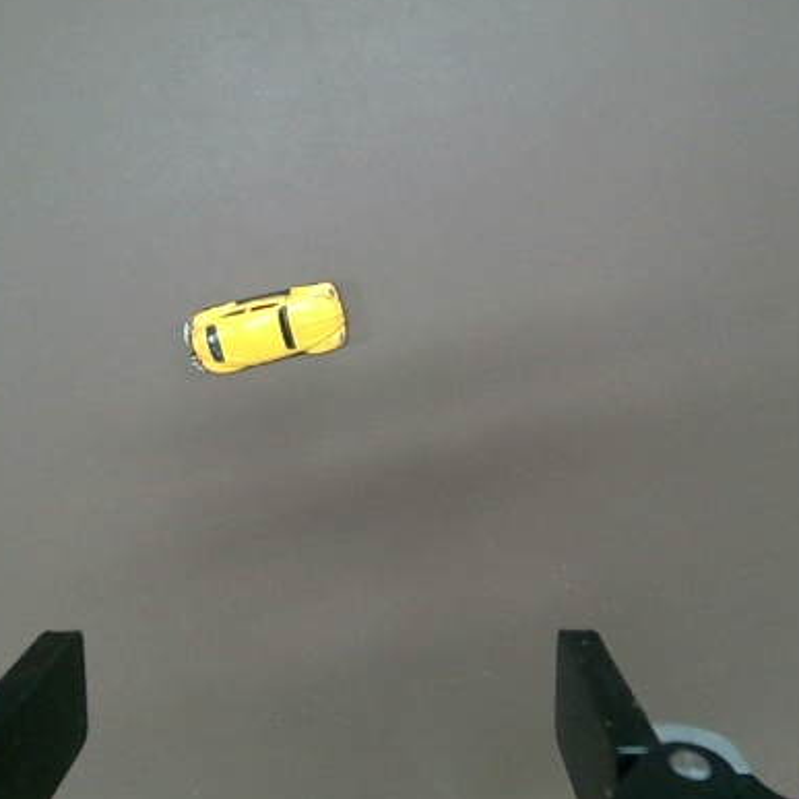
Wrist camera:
| end effector to the yellow beetle car near (232, 337) axial | 37.5 cm |
| Cam view up-or-down from the gripper's centerline for the yellow beetle car near (232, 337) | up |
| side offset from the fingertips to the yellow beetle car near (232, 337) | left 8.5 cm |
